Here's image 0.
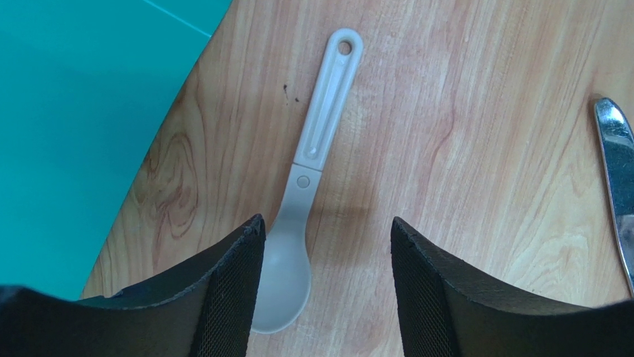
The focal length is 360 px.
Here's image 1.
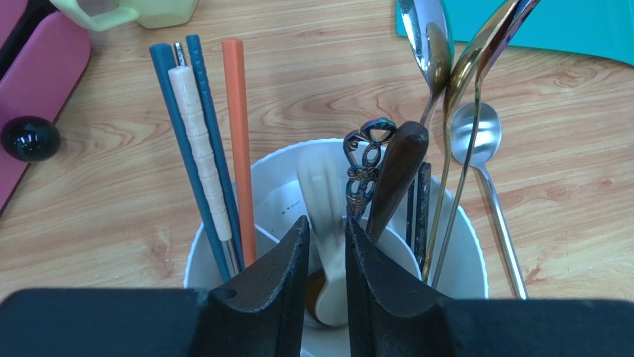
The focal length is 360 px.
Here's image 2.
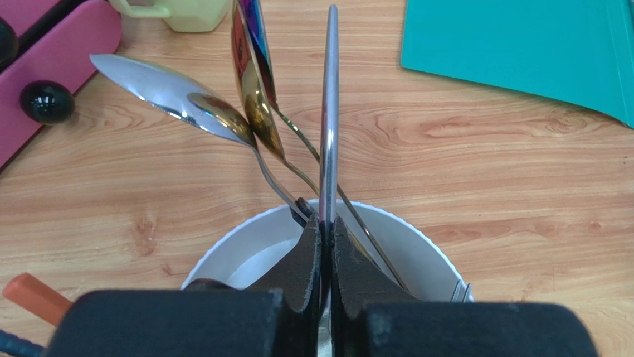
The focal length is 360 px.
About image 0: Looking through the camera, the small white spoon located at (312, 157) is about 0.150 m away.
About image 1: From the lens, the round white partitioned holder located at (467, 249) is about 0.187 m away.
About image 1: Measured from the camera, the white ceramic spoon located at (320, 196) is 0.144 m away.
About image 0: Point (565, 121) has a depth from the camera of 0.163 m.
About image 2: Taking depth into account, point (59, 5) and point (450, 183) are 0.317 m apart.
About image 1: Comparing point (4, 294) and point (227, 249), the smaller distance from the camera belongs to point (227, 249).
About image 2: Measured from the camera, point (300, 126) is 0.310 m away.
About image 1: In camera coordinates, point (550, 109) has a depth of 0.314 m.
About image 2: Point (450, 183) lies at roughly 0.305 m from the camera.
